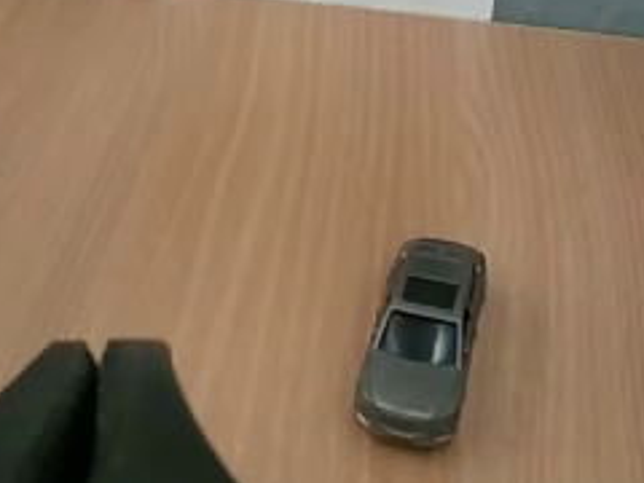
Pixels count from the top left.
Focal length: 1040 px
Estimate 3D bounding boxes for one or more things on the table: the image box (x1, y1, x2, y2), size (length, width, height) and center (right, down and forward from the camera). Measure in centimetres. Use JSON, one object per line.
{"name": "gray toy car", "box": [354, 239, 486, 448], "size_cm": [5.7, 2.5, 2.3], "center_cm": [2.6, 2.7, 28.4]}

